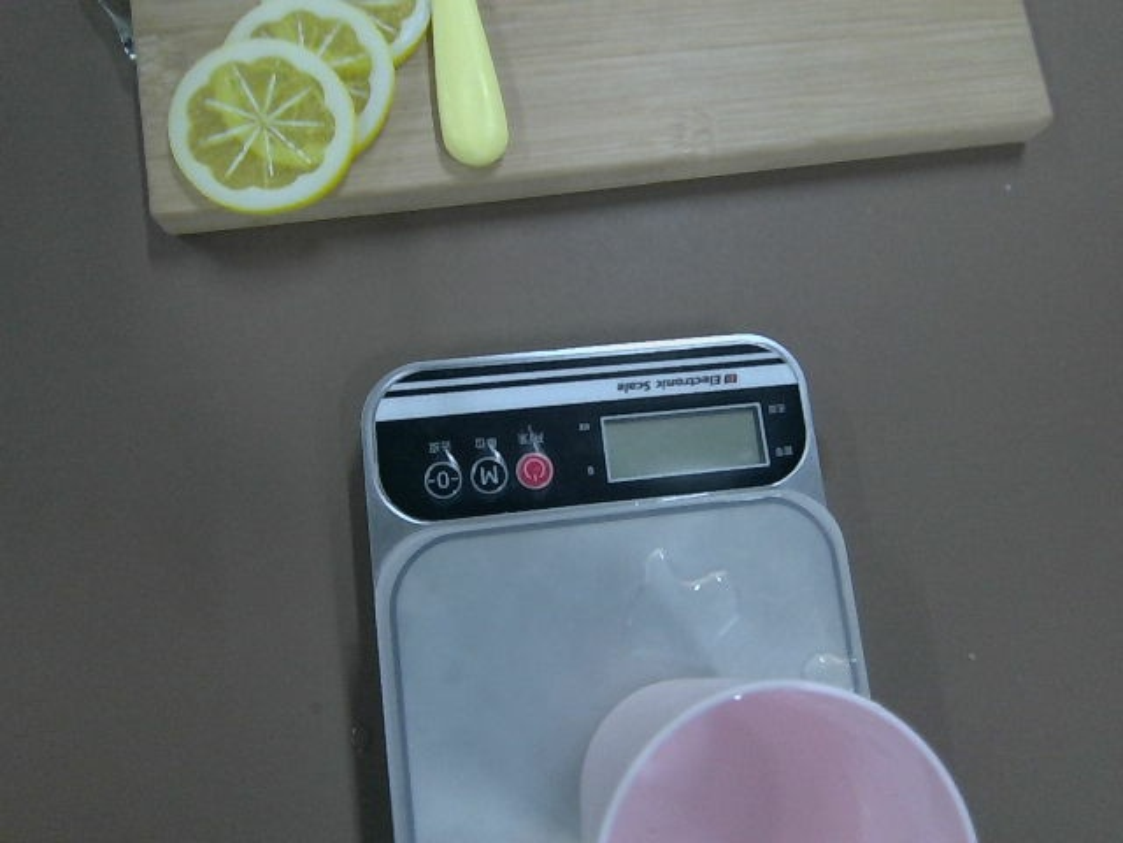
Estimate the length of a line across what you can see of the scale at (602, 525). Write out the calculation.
Real span ~ 14.2 cm
Edges: (376, 613), (848, 571)
Span in the image = sqrt((848 - 376)**2 + (613 - 571)**2) = 474 px
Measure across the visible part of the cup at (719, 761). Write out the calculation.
Real span ~ 9.1 cm
Edges: (585, 761), (939, 761)
Span in the image = 939 - 585 = 354 px
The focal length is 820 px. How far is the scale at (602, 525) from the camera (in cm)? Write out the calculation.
Depth = focal length * real span / span in the image = 820 * 14.2 / 474 = 24.6 cm
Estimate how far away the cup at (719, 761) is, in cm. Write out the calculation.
Depth = focal length * real span / span in the image = 820 * 9.1 / 354 = 21.1 cm
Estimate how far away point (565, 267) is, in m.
0.296
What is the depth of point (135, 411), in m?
0.270
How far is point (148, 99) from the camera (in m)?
0.272
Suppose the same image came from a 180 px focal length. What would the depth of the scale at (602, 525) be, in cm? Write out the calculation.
Depth = focal length * real span / span in the image = 180 * 14.2 / 474 = 5.4 cm
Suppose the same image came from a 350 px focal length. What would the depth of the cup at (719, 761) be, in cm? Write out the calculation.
Depth = focal length * real span / span in the image = 350 * 9.1 / 354 = 9.0 cm
